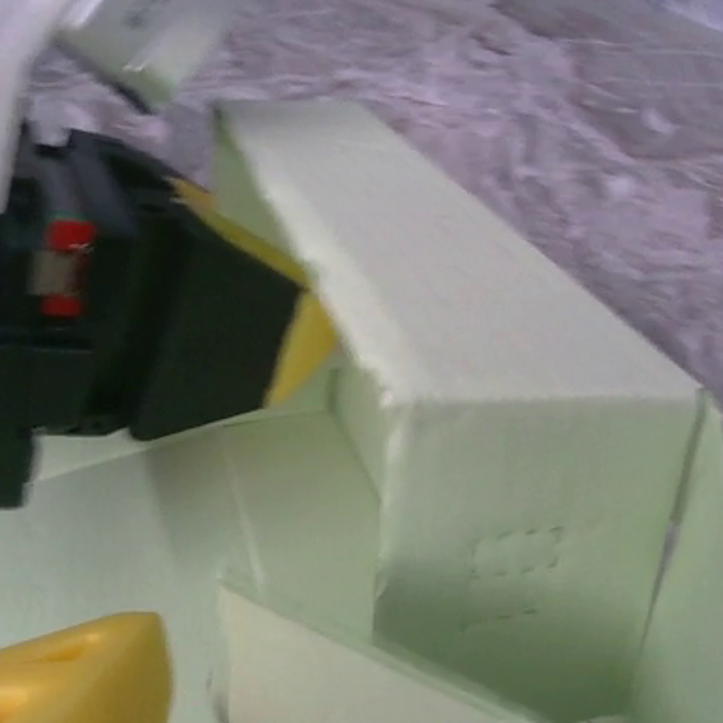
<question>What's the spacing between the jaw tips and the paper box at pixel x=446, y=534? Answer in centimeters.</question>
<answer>2.2</answer>
